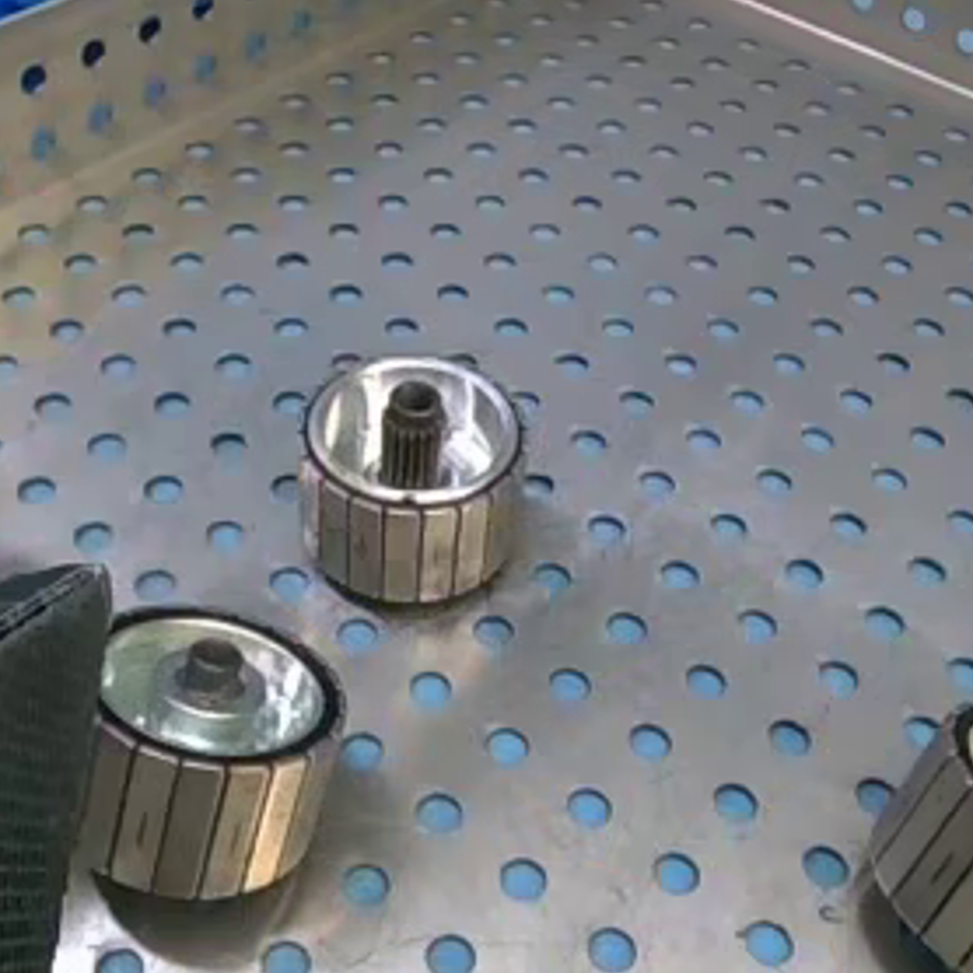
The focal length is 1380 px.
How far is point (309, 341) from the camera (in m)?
0.259
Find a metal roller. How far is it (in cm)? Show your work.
Position in the image: (222, 719)
Edge pixels: (196, 896), (232, 619)
Span in pixels = √((232 - 196)² + (896 - 619)²) = 279 px
True span ≈ 3.6 cm
Depth = focal length · true span / span in pixels = 1380 · 3.6 / 279 = 17.8 cm
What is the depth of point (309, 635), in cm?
21.3
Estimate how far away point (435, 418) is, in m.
0.203
